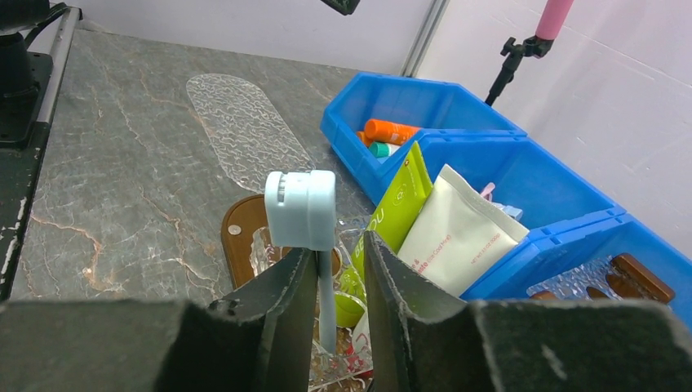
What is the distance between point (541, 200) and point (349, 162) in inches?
10.38

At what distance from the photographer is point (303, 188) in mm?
107

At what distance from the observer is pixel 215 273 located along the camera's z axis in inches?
12.07

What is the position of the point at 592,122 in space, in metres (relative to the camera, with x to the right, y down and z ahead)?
(0.412, -0.125, 0.581)

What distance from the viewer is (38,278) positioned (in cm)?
25.9

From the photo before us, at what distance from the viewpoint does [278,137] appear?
1.621 feet

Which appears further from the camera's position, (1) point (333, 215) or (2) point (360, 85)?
(2) point (360, 85)

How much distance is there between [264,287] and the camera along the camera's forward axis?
0.280ft

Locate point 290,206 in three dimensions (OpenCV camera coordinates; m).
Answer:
(-0.016, 0.003, 0.108)

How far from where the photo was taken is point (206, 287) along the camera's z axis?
0.295m

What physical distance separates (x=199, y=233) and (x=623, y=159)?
61.8cm

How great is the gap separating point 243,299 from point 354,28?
0.852 meters

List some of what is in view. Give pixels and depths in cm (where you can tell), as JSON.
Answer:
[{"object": "tray", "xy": [235, 237], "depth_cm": 30.9}, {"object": "holder", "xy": [265, 248]}]

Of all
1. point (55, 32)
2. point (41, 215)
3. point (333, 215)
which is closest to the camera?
point (333, 215)

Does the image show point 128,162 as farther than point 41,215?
Yes

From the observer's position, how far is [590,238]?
342mm

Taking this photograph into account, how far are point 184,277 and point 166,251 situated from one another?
31mm

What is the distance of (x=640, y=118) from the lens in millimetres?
525
